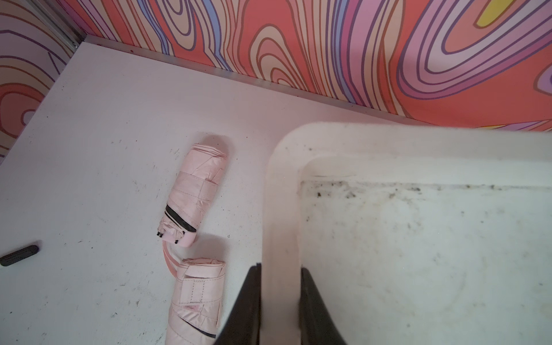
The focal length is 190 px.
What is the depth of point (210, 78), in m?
0.41
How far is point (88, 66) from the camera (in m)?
0.40
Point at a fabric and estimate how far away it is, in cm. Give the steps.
Pixel: (202, 170)
Edges: (172, 187), (211, 203)
Apparent span = sqrt((211 - 172)^2 + (203 - 187)^2) = 42 px
True span ≈ 6.6 cm
Distance = focal length * true span / apparent span = 190 * 6.6 / 42 = 29.9 cm
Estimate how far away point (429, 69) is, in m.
0.34
